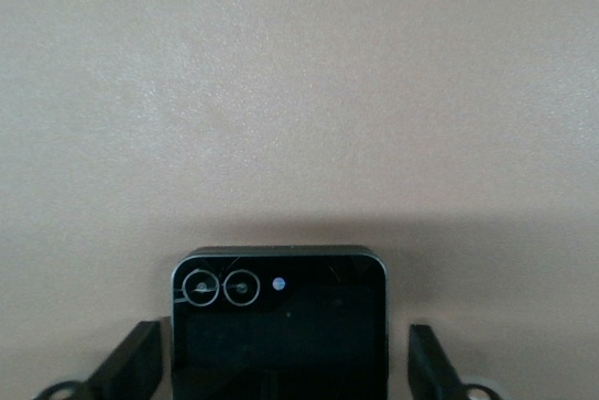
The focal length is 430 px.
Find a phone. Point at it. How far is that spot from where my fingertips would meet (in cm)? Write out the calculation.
Where the fingertips would meet: pixel (286, 333), depth ≈ 16.4 cm
Phone: pixel (281, 326), depth ≈ 13.7 cm
Ahead = object depth − fingertip depth = 13.7 − 16.4 = -2.7 cm
Right of the fingertips ≈ 0.0 cm
Down from the fingertips ≈ -1.3 cm
Straight-line distance = √(ahead² + right² + down²) = √((-2.7)² + 0.0² + (-1.3)²) = 3.0 cm
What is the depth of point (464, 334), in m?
0.161
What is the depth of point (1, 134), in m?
0.154
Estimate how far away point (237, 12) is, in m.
0.157
